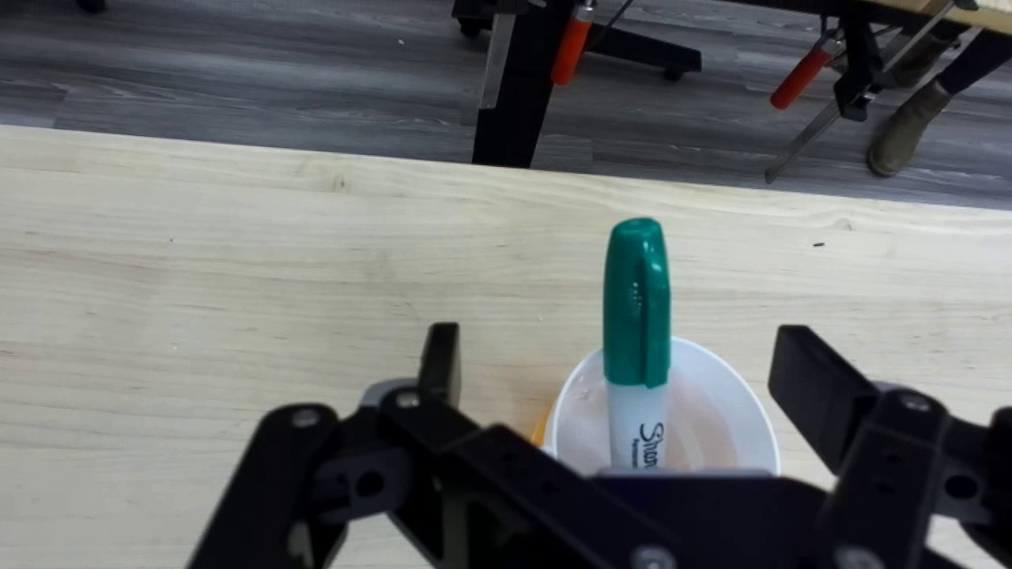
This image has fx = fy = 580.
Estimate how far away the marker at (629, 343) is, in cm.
17.3
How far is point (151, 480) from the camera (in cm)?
22.7
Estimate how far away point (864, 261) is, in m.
0.324
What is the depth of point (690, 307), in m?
0.295
